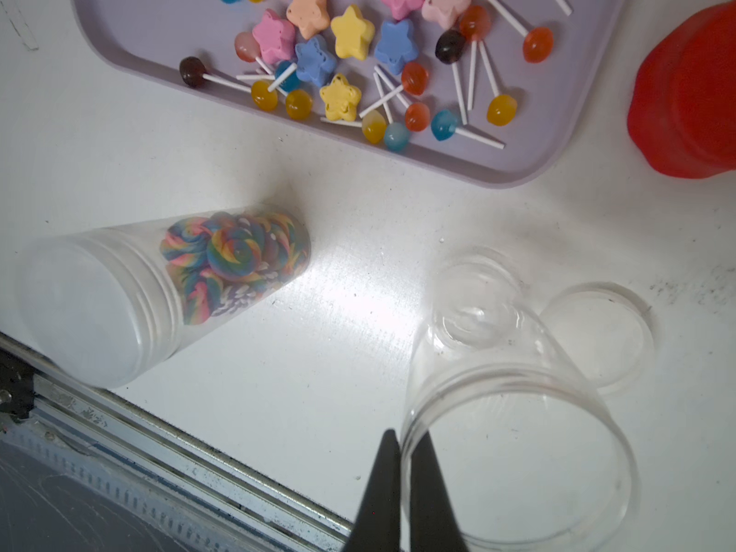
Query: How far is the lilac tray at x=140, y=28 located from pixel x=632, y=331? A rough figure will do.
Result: 36 centimeters
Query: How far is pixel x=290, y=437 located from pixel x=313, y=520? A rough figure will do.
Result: 8 centimeters
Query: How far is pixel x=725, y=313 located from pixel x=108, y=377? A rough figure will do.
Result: 31 centimeters
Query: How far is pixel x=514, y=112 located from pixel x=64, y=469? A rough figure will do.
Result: 52 centimeters
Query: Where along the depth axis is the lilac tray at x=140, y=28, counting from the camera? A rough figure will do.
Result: 21 centimeters
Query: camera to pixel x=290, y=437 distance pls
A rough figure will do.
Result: 27 centimeters
